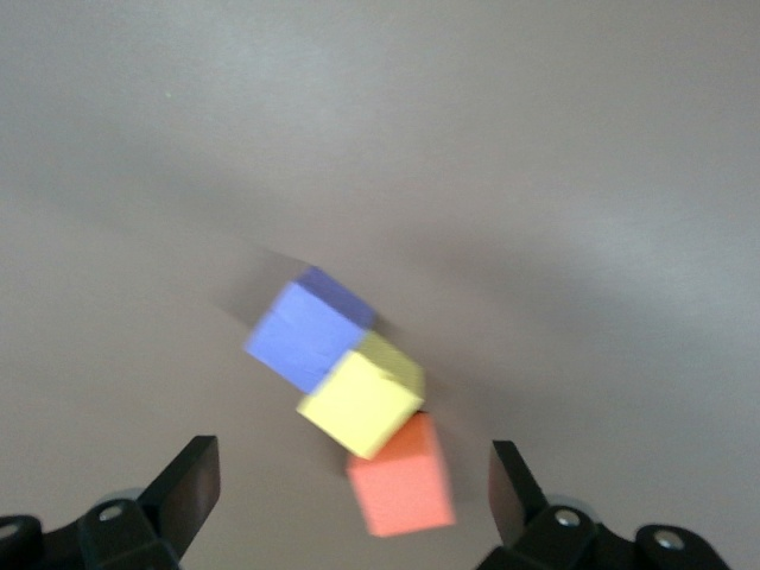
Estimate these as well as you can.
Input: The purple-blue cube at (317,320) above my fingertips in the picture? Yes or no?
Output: yes
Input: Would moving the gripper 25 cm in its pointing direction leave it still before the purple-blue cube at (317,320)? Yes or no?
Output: no
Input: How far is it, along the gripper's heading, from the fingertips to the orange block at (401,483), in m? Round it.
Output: around 0.16 m
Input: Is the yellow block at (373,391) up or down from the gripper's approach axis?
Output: down
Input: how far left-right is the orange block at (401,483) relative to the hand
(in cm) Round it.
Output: right 2 cm
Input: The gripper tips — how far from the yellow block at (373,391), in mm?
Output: around 155 mm
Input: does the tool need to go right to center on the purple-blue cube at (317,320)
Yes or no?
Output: no
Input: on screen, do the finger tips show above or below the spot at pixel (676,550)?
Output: above
